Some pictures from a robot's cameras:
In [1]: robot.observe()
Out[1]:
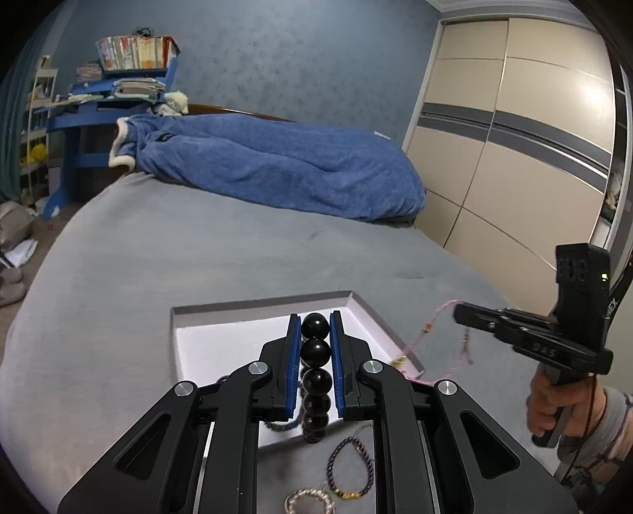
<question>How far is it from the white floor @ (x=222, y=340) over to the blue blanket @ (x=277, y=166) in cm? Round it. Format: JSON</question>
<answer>{"result_cm": 77}</answer>
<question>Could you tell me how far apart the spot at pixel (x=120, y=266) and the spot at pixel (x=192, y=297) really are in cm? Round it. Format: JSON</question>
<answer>{"result_cm": 16}</answer>
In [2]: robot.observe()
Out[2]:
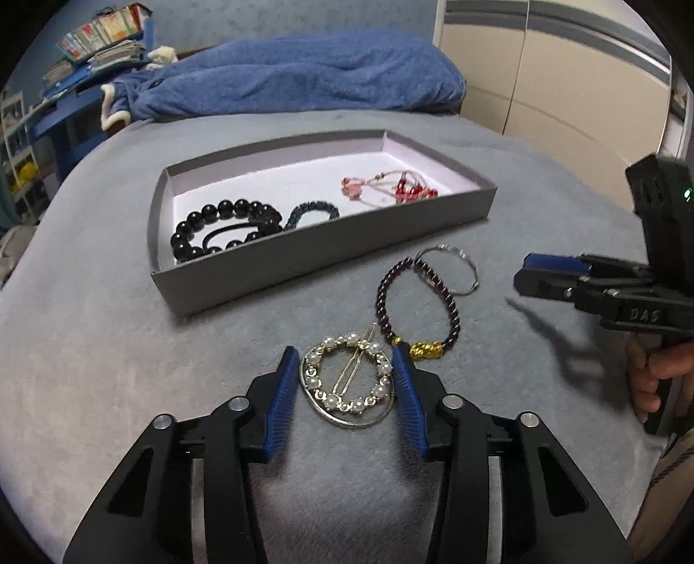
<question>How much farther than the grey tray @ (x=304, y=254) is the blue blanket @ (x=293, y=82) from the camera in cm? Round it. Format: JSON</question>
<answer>{"result_cm": 55}</answer>
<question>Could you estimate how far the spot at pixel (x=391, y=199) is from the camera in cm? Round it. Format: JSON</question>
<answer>{"result_cm": 25}</answer>
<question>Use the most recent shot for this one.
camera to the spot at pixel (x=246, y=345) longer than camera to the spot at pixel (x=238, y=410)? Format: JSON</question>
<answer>{"result": true}</answer>
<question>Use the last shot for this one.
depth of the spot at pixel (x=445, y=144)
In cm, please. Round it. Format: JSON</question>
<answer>{"result_cm": 48}</answer>
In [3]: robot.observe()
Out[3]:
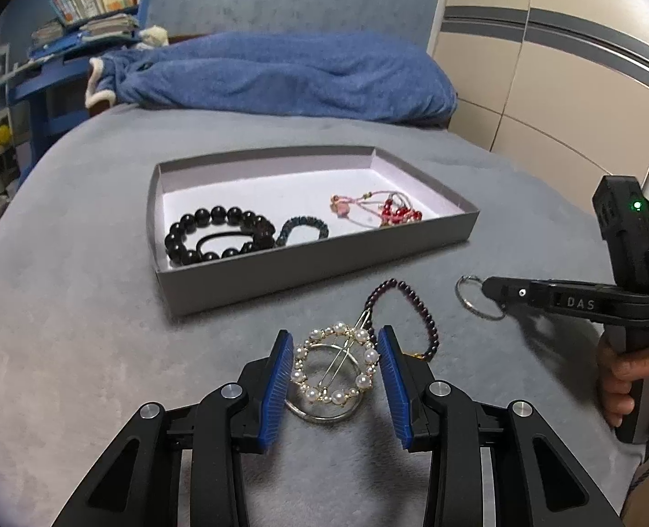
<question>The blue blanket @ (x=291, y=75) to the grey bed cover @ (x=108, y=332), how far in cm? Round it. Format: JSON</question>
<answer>{"result_cm": 96}</answer>
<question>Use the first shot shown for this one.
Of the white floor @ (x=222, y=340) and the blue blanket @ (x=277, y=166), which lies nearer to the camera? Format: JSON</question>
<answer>{"result": "white floor"}</answer>
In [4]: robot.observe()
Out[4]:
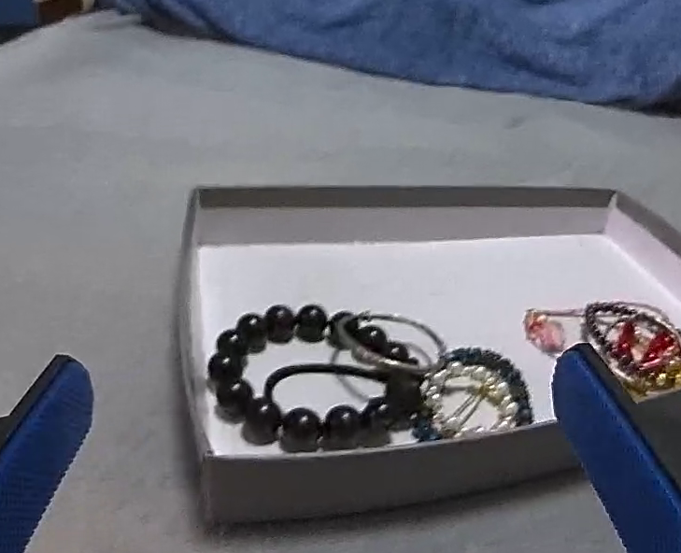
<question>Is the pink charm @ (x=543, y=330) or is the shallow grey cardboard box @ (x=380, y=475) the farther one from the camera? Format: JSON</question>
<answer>{"result": "pink charm"}</answer>
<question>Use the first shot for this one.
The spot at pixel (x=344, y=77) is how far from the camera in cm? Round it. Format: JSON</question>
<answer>{"result_cm": 144}</answer>
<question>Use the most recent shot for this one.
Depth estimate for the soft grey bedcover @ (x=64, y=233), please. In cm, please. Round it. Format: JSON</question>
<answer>{"result_cm": 31}</answer>
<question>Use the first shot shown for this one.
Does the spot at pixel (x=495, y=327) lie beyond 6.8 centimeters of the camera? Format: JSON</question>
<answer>{"result": true}</answer>
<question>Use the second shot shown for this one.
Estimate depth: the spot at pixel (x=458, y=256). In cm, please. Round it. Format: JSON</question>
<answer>{"result_cm": 19}</answer>
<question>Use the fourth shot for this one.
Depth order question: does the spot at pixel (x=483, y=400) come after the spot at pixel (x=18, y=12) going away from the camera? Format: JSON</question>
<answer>{"result": false}</answer>
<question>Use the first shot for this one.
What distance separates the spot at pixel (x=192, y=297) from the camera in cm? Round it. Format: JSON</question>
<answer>{"result_cm": 34}</answer>
